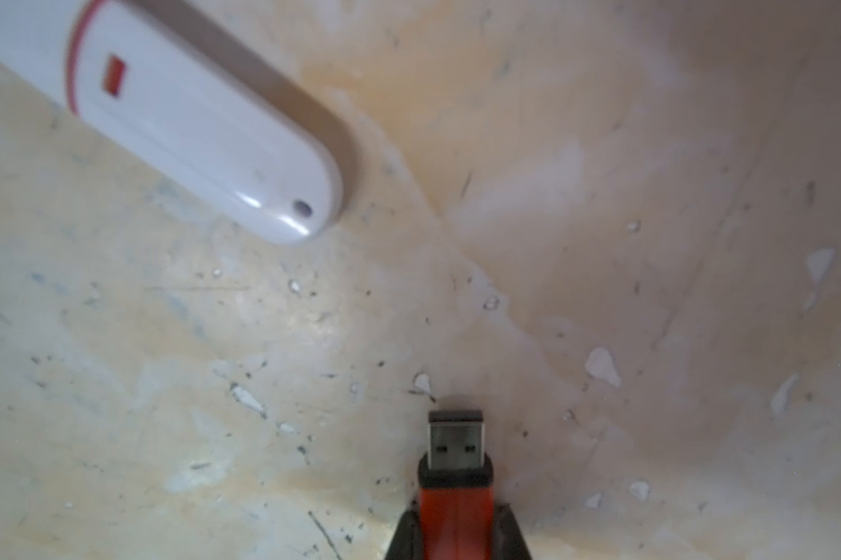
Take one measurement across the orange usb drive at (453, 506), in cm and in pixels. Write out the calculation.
True span ~ 1.7 cm
Endpoints: (419, 507), (493, 505)
Span in pixels = sqrt((493 - 419)**2 + (507 - 505)**2) = 74 px
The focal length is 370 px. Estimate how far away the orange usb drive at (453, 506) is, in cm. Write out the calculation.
Depth = focal length * true span / span in pixels = 370 * 1.7 / 74 = 8.5 cm
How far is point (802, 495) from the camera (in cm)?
9.4
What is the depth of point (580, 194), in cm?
6.7
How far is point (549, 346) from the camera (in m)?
0.079
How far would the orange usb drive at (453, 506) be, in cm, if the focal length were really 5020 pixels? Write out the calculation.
Depth = focal length * true span / span in pixels = 5020 * 1.7 / 74 = 115.3 cm
